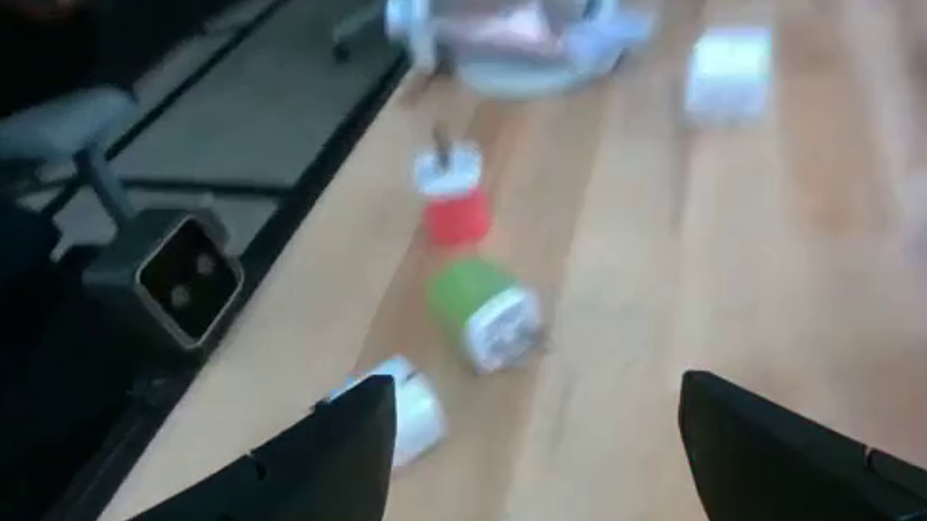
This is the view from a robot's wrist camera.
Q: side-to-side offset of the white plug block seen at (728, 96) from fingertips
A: right: 4.3 in
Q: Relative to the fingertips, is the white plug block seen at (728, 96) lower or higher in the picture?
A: higher
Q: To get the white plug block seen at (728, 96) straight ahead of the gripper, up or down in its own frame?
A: up
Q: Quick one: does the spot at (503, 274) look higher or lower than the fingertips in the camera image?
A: higher
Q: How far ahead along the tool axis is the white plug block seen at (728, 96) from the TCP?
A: 9.4 in
